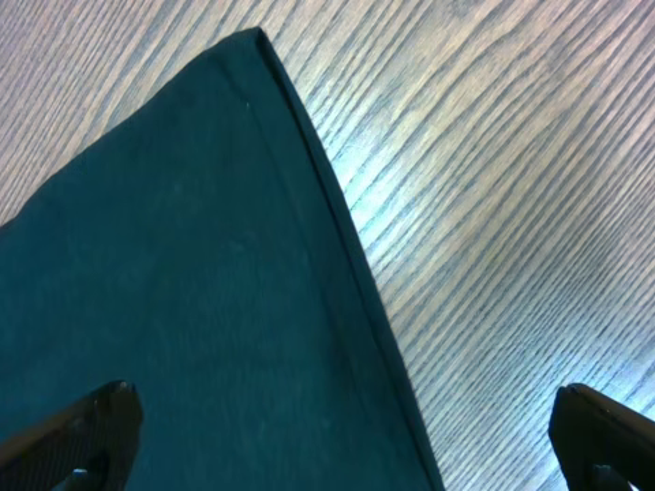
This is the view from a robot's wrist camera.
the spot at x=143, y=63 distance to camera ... 228 millimetres
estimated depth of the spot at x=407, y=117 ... 204 millimetres
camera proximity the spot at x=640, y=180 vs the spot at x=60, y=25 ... The spot at x=640, y=180
